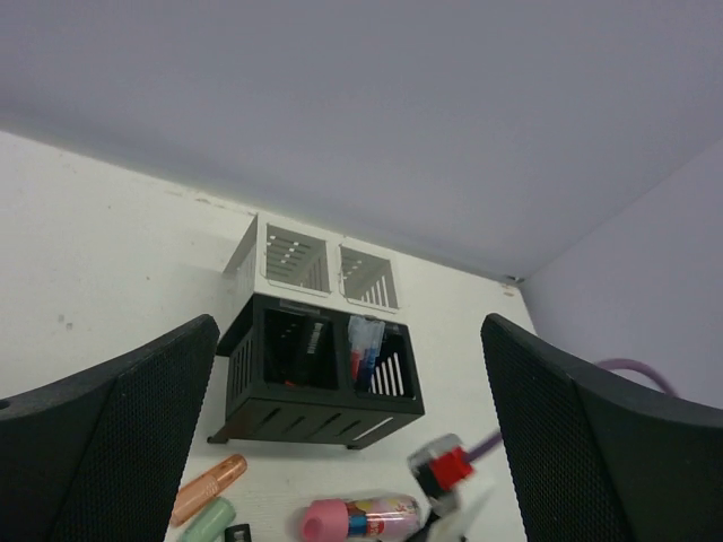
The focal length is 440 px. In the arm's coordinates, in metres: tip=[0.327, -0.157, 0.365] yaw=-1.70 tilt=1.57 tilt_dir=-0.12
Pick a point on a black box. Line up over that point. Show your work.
Black box: at (306, 404)
Spot straight below the gripper: below the picture
Gap right in the picture ≈ 0.083 m
Gap up in the picture ≈ 0.096 m
Picture right, in the arm's axes = (cos(yaw), sin(yaw)) = (cos(-1.70), sin(-1.70)) = (-0.129, -0.992)
Picture up, in the arm's axes = (-sin(yaw), cos(yaw)) = (0.992, -0.129)
Move = gap right × picture right + gap up × picture up = 0.083 × (-0.129, -0.992) + 0.096 × (0.992, -0.129) = (0.085, -0.095) m
Target = tip + move = (0.327, -0.157) + (0.085, -0.095) = (0.412, -0.252) m
Distance to move = √(0.085² + (-0.095)²) = 0.127 m
Lined up before the move (within 0.02 m)? 0.127 ≥ 0.02, so no
